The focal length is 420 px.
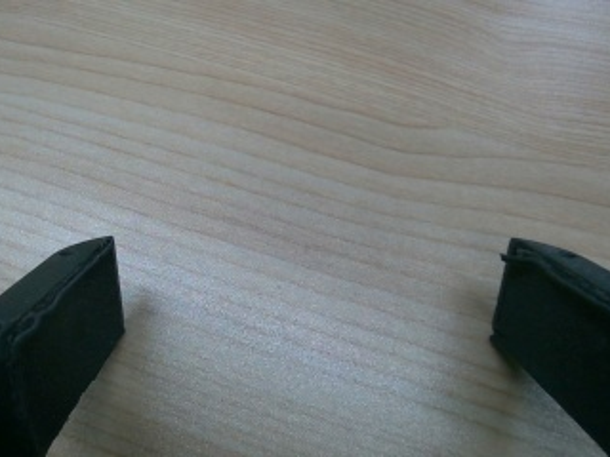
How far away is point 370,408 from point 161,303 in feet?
0.176

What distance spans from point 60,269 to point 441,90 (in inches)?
4.75

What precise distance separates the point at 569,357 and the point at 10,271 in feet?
0.399

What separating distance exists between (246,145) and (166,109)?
0.096ft

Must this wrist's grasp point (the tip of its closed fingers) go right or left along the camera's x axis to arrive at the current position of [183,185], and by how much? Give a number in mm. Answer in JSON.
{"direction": "left", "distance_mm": 33}

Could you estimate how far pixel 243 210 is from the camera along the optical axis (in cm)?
11.1

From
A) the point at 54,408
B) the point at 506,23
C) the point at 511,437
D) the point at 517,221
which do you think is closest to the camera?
the point at 54,408

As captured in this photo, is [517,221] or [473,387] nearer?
[473,387]

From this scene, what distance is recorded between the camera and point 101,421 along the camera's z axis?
0.281 ft

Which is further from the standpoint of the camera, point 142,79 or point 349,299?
point 142,79

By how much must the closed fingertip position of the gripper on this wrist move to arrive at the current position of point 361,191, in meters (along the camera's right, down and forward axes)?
(0.016, -0.017, 0.004)

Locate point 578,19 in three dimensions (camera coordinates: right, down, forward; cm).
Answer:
(9.7, -7.5, 15.6)

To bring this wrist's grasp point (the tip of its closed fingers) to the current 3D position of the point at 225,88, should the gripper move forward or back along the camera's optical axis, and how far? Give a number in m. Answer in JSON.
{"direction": "forward", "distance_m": 0.019}

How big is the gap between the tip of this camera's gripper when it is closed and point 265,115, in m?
0.045

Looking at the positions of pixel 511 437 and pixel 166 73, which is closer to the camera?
pixel 511 437

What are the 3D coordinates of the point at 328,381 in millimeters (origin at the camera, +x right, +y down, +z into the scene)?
(5, 34, 93)

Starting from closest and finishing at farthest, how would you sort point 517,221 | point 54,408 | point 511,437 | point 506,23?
point 54,408 → point 511,437 → point 517,221 → point 506,23

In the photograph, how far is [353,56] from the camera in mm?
141

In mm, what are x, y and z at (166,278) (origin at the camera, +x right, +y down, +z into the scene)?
(-35, 13, 101)

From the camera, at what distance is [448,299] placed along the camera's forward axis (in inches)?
4.09

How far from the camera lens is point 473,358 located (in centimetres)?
9.8

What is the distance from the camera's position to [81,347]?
2.64 inches

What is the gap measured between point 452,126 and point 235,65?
0.072m

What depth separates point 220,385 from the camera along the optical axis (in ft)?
0.298

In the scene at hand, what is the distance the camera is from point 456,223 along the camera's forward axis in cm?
11.4

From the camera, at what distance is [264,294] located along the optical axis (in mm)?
101

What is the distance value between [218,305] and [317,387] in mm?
30
